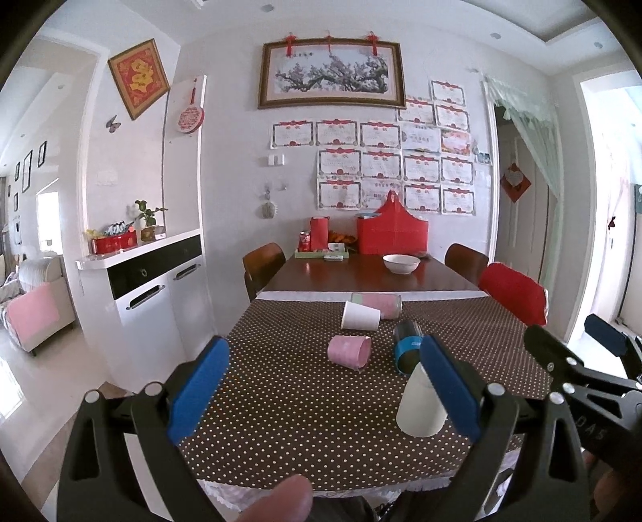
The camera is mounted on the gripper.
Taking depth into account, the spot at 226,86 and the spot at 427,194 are 165 centimetres apart.
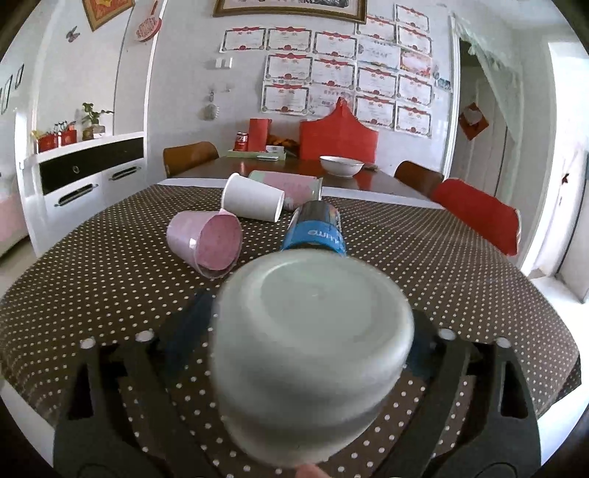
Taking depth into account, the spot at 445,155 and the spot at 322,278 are 170 centimetres apart.
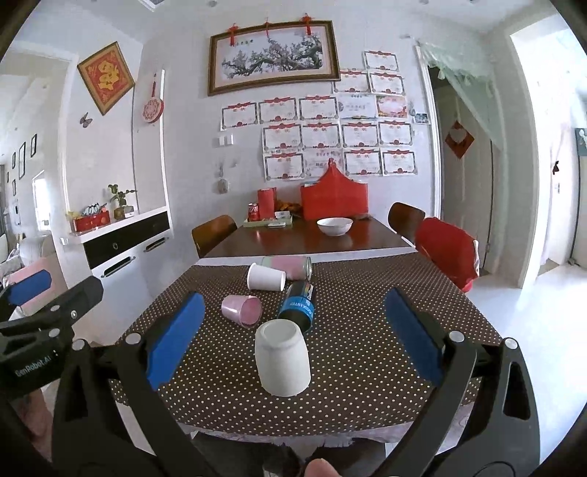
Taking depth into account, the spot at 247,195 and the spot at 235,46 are 124 centimetres apart.
